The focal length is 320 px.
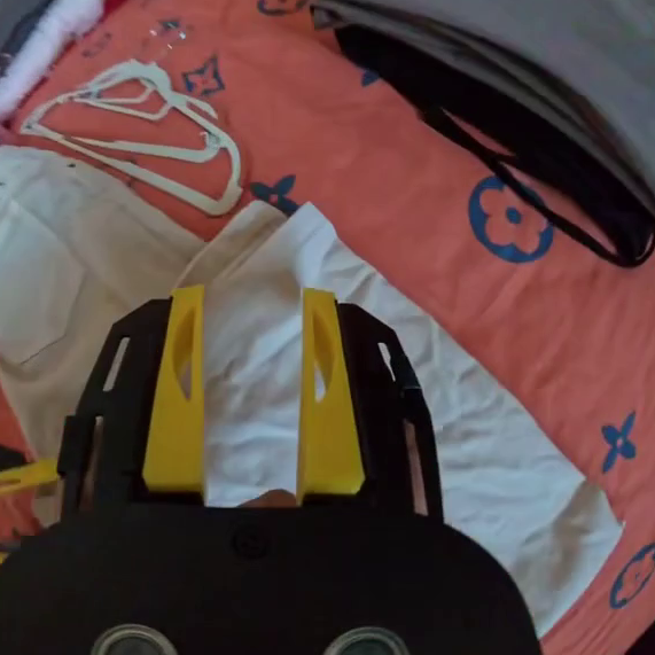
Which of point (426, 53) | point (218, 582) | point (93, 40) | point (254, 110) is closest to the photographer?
point (218, 582)

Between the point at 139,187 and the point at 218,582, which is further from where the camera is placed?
the point at 139,187

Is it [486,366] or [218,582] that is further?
[486,366]

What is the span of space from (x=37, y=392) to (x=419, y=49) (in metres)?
0.411

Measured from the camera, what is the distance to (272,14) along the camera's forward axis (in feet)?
0.836

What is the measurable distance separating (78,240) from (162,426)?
0.765 ft

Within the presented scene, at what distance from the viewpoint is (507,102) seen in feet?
0.590

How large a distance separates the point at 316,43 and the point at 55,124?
361 mm

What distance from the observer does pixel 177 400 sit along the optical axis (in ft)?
0.229

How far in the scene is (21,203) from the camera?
186mm

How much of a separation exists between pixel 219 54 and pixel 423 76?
219mm

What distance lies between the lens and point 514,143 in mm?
202

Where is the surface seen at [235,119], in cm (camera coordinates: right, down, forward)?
(-7.3, -18.2, 23.7)

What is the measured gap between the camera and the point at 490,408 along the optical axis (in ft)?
0.634

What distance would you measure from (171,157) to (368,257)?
196 mm

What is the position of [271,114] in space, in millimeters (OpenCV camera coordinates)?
(-40, -182, 235)

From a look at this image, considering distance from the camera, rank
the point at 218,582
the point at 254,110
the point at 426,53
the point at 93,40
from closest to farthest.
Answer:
the point at 218,582 → the point at 426,53 → the point at 254,110 → the point at 93,40

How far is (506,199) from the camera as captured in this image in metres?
0.215

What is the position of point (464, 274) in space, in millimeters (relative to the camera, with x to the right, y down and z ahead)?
(94, -33, 212)

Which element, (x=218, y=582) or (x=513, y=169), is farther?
(x=513, y=169)

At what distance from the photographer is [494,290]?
0.688ft

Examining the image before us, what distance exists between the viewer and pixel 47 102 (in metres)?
0.284

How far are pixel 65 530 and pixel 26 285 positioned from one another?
0.270 m
